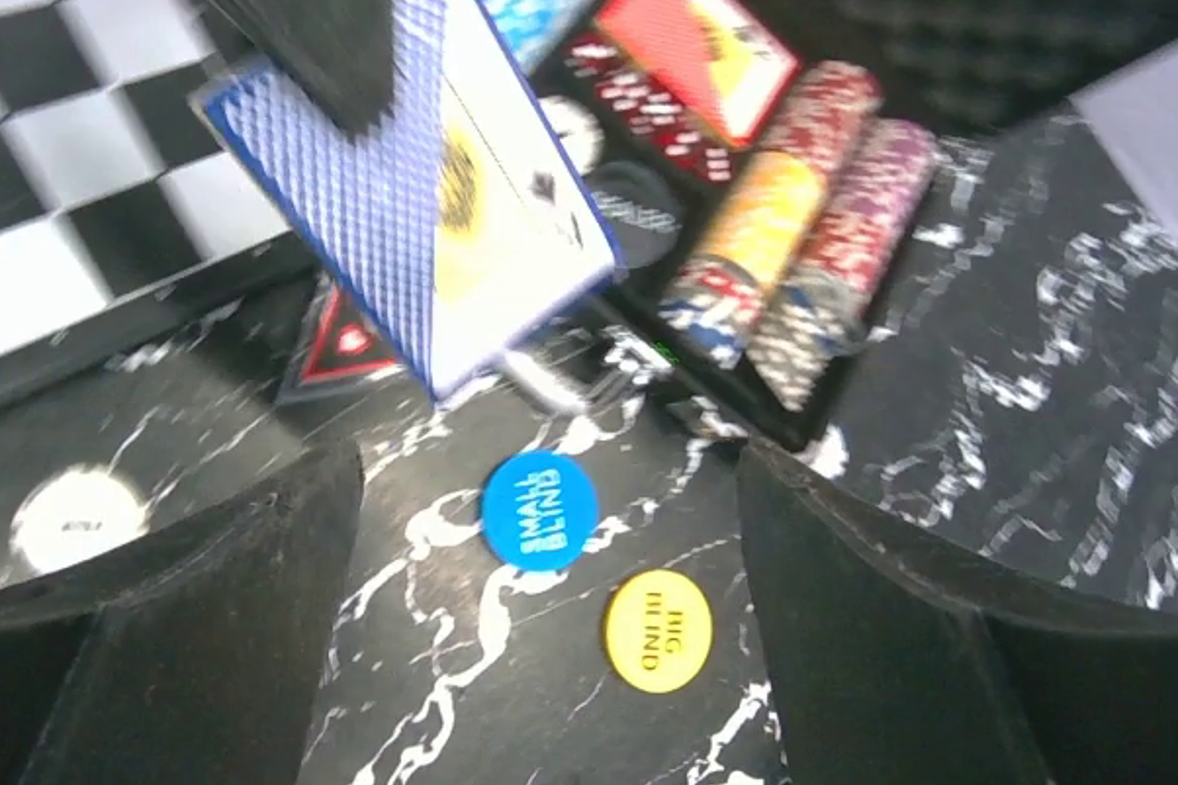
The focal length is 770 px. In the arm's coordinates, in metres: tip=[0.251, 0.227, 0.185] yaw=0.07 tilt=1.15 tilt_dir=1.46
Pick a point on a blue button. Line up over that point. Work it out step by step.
Blue button: pixel (541, 513)
Spot straight below the gripper: (386, 506)
Offset right in the picture ≈ 0.063 m
Offset up in the picture ≈ -0.001 m
Picture right, in the arm's axes = (cos(yaw), sin(yaw)) = (cos(0.07), sin(0.07)) = (0.998, 0.070)
Picture up, in the arm's axes = (-sin(yaw), cos(yaw)) = (-0.070, 0.998)
Move = offset right × picture right + offset up × picture up = 0.063 × (0.998, 0.070) + (-0.001) × (-0.070, 0.998) = (0.063, 0.003) m
Goal = tip + move = (0.251, 0.227) + (0.063, 0.003) = (0.314, 0.230) m
Length of the move = √(0.063² + 0.003²) = 0.063 m
Already lined up (within 0.02 m)? 0.063 ≥ 0.02, so no
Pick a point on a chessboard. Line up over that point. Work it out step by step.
Chessboard: pixel (92, 220)
Spot straight below the gripper: (386, 506)
Offset right in the picture ≈ -0.111 m
Offset up in the picture ≈ 0.092 m
Picture right, in the arm's axes = (cos(yaw), sin(yaw)) = (cos(0.07), sin(0.07)) = (0.998, 0.070)
Picture up, in the arm's axes = (-sin(yaw), cos(yaw)) = (-0.070, 0.998)
Move = offset right × picture right + offset up × picture up = -0.111 × (0.998, 0.070) + 0.092 × (-0.070, 0.998) = (-0.117, 0.084) m
Goal = tip + move = (0.251, 0.227) + (-0.117, 0.084) = (0.134, 0.311) m
Length of the move = √((-0.117)² + 0.084²) = 0.144 m
Already lined up (within 0.02 m)? 0.144 ≥ 0.02, so no
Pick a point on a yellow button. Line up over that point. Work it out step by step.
Yellow button: pixel (658, 623)
Spot straight below the gripper: (386, 506)
Offset right in the picture ≈ 0.119 m
Offset up in the picture ≈ -0.046 m
Picture right, in the arm's axes = (cos(yaw), sin(yaw)) = (cos(0.07), sin(0.07)) = (0.998, 0.070)
Picture up, in the arm's axes = (-sin(yaw), cos(yaw)) = (-0.070, 0.998)
Move = offset right × picture right + offset up × picture up = 0.119 × (0.998, 0.070) + (-0.046) × (-0.070, 0.998) = (0.122, -0.038) m
Goal = tip + move = (0.251, 0.227) + (0.122, -0.038) = (0.373, 0.189) m
Length of the move = √(0.122² + (-0.038)²) = 0.128 m
Already lined up (within 0.02 m)? 0.128 ≥ 0.02, so no
